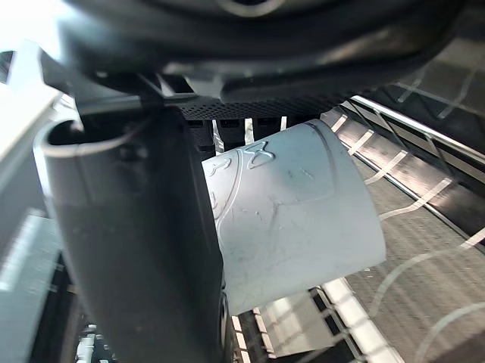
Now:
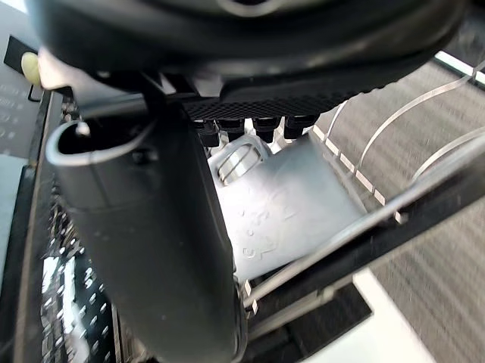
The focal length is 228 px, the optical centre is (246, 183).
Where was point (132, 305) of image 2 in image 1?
on the gripper
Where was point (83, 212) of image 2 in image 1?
on the gripper
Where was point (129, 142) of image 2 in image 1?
on the gripper
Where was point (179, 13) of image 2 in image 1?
on the gripper
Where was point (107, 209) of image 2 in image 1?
on the gripper
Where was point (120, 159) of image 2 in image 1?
on the gripper
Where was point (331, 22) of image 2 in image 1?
on the gripper
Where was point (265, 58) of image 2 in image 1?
on the gripper
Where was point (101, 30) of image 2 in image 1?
on the gripper
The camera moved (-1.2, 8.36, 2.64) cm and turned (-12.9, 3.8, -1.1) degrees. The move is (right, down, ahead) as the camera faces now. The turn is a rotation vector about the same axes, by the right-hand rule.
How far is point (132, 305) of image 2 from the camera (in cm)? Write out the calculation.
In image 1: it moves with the camera, so can't triangulate
Depth by eye ≈ 5.6 cm
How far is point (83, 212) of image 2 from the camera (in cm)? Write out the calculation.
In image 1: it moves with the camera, so can't triangulate
Depth by eye ≈ 4.7 cm
